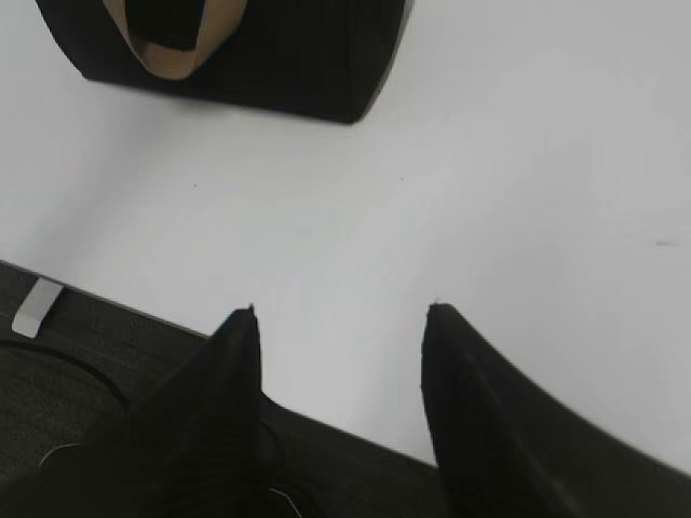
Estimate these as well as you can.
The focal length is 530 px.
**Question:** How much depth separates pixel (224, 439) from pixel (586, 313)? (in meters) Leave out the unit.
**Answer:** 0.233

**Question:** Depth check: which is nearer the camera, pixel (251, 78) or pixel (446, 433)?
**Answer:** pixel (446, 433)

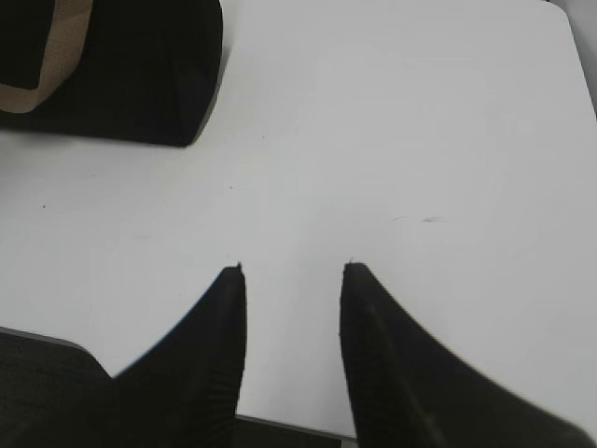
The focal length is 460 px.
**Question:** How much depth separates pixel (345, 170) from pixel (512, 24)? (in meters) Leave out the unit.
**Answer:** 0.143

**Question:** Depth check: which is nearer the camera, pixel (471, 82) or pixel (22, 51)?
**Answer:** pixel (22, 51)

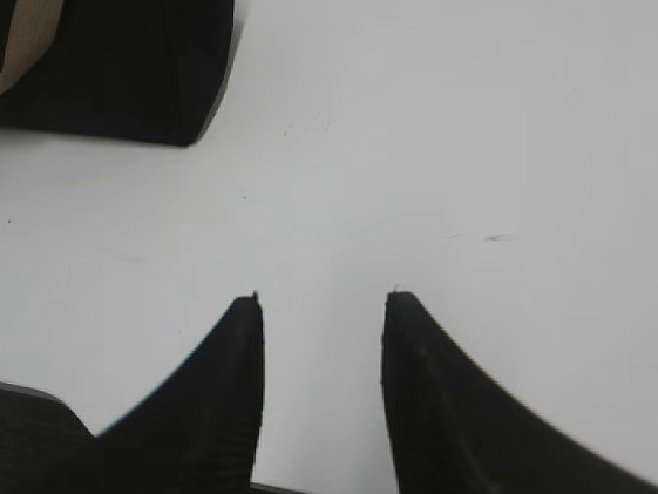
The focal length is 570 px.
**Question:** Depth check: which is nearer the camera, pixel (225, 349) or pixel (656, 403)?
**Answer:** pixel (225, 349)

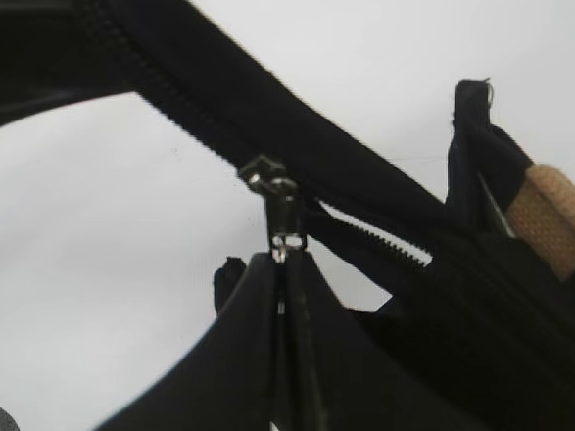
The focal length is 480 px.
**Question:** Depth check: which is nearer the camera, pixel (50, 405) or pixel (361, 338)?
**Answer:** pixel (361, 338)

